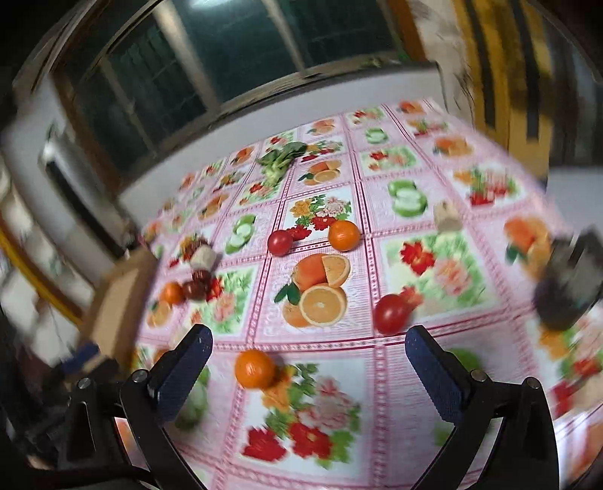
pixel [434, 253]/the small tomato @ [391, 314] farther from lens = pixel [434, 253]
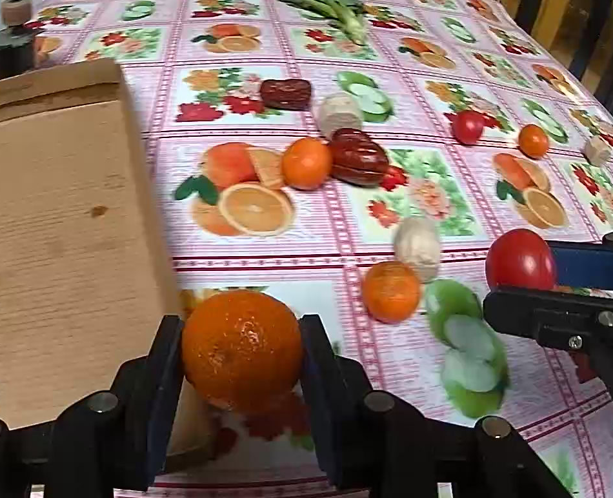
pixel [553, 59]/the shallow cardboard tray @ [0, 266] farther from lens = pixel [553, 59]
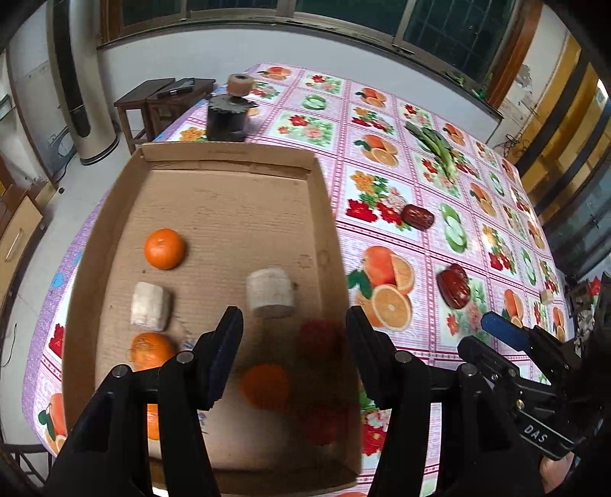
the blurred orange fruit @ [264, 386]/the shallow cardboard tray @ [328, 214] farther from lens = the shallow cardboard tray
